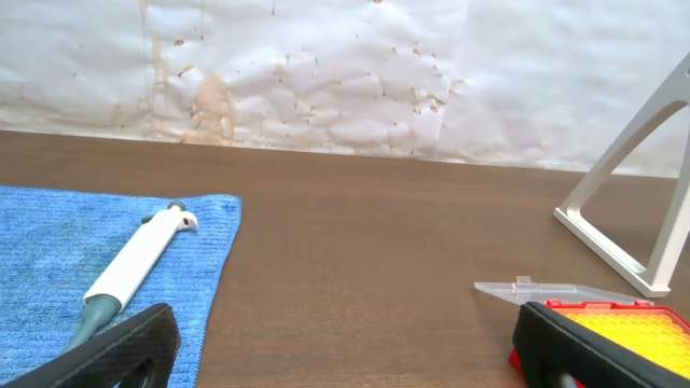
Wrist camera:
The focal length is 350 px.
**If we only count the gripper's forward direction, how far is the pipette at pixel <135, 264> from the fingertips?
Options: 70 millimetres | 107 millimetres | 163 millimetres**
163 millimetres

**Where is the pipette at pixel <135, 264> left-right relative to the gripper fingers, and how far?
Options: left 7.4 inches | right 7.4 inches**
left 7.4 inches

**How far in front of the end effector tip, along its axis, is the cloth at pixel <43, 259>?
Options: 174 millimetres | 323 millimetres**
174 millimetres

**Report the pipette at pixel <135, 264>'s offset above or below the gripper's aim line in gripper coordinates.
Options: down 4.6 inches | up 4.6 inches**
down 4.6 inches

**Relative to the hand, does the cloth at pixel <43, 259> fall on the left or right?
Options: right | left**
left

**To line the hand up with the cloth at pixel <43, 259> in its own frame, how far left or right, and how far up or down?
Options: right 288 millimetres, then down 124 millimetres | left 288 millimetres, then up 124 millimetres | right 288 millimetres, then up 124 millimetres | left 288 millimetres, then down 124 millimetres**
left 288 millimetres, then down 124 millimetres

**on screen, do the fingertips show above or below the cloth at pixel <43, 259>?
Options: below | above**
below

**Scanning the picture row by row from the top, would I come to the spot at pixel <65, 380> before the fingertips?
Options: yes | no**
no

